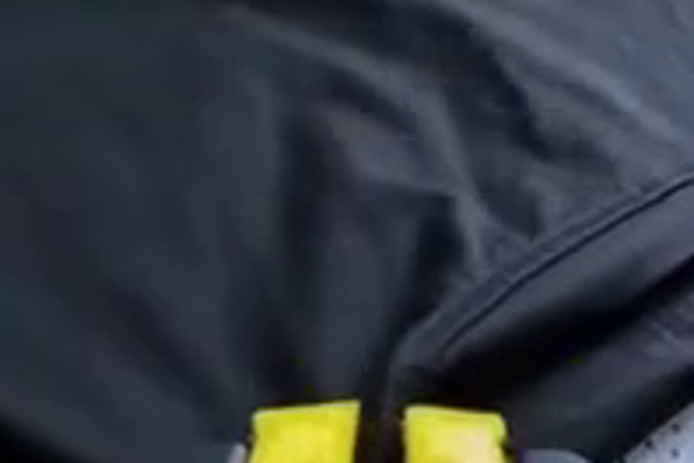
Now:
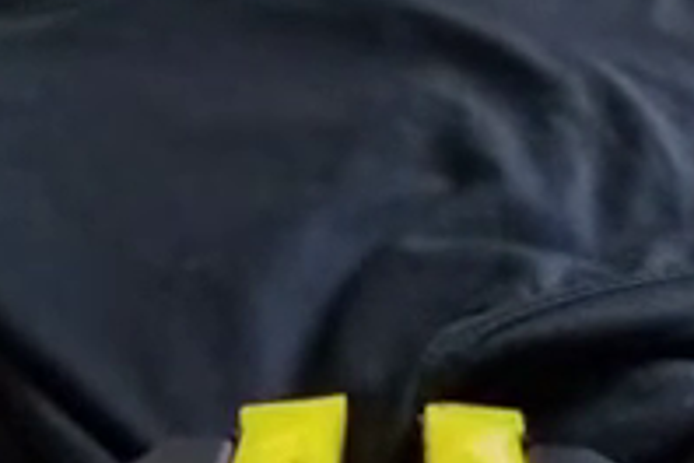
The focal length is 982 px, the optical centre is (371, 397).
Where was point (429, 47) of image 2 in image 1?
out of view
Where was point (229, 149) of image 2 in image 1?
[65, 119]
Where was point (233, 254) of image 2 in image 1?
[116, 252]
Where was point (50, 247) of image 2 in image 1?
out of view
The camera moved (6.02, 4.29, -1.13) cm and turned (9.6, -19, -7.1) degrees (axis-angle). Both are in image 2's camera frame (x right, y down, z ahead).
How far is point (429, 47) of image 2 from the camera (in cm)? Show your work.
Same point in image 1: out of view, so can't triangulate
Depth by eye ≈ 36.7 cm
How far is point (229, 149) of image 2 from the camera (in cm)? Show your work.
Same point in image 1: (65, 119)
Lens distortion: too large to triangulate
Depth by eye ≈ 31.4 cm
